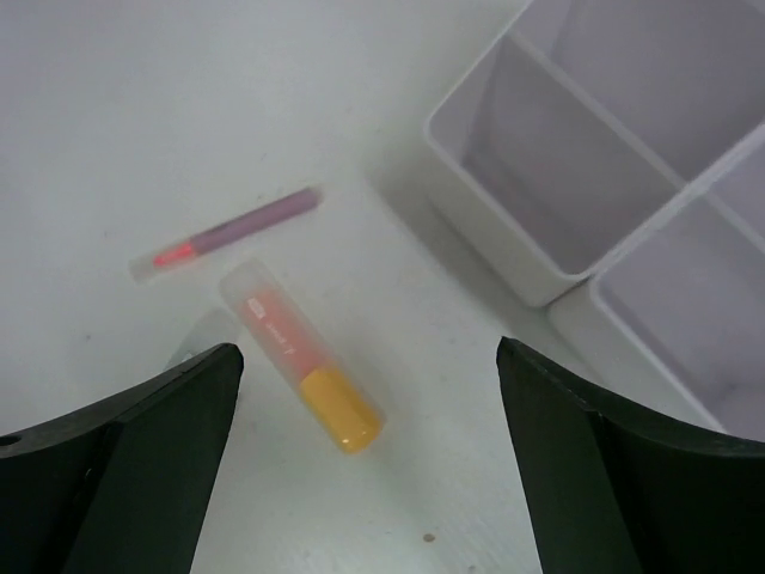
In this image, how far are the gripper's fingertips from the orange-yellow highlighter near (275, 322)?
11.4 cm.
